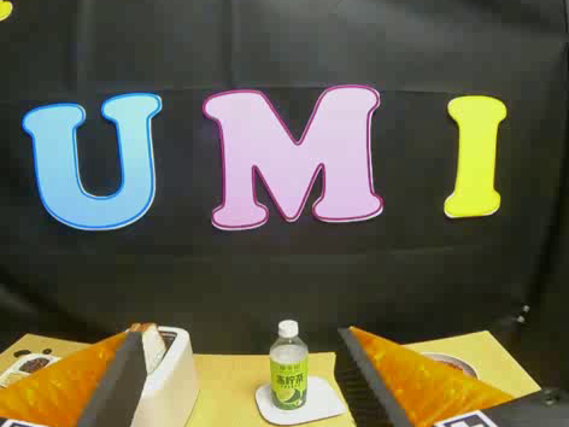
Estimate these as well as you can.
- Based on this photo, what's the distance between the toaster @ (164, 391) and the white coaster @ (314, 408), in centimeters?
= 26.1
- In this image, is pixel (310, 401) over 50 cm away from the camera? Yes or no?
= Yes.
- Camera distance of the white coaster @ (314, 408), in centimeters?
= 59.9
- camera to the toaster @ (164, 391) longer than camera to pixel (201, 76)? Yes or no?
= No.
- What's the spatial distance between pixel (201, 76) and pixel (370, 152), in centimeters?
= 37.8
